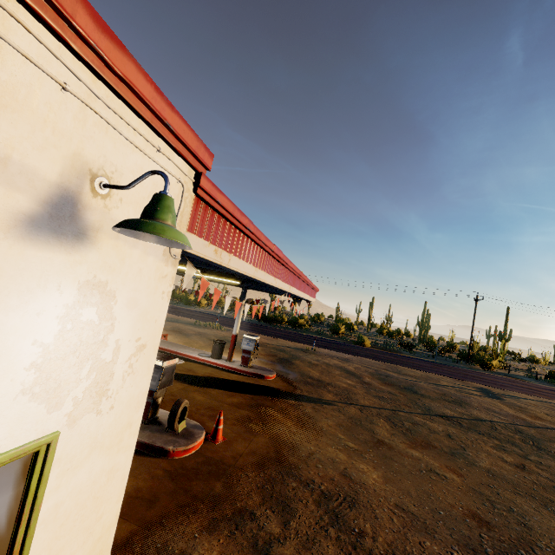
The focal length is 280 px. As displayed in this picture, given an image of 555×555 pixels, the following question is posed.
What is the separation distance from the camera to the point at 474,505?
20.7 ft

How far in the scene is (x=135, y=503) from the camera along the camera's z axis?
14.8 feet

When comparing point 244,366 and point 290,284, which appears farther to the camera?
point 244,366

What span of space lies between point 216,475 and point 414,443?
265 inches

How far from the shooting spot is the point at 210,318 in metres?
29.5

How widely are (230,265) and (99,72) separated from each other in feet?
8.60

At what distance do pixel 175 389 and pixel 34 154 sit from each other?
31.2ft

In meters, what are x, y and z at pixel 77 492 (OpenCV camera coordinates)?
(-1.52, 1.63, 2.11)

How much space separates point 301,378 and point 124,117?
45.9ft

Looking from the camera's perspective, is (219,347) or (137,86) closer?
(137,86)

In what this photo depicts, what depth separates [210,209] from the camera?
10.7ft

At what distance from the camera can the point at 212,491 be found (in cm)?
514

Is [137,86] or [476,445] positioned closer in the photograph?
[137,86]

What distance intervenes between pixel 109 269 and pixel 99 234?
268 millimetres

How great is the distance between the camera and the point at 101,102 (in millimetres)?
1750

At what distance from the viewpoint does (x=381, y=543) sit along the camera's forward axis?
4.70 meters

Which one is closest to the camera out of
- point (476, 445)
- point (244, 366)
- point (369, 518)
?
point (369, 518)

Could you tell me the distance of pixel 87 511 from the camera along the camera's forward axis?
2.24 m

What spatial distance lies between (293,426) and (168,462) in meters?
4.07

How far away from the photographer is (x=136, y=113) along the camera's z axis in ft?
6.52

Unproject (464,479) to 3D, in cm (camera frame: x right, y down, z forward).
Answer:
(495, 534, 735)

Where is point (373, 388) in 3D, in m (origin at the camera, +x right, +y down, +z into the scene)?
(5.03, 5.85, 14.56)

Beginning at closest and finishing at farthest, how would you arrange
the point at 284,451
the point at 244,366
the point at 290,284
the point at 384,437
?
the point at 284,451 < the point at 290,284 < the point at 384,437 < the point at 244,366
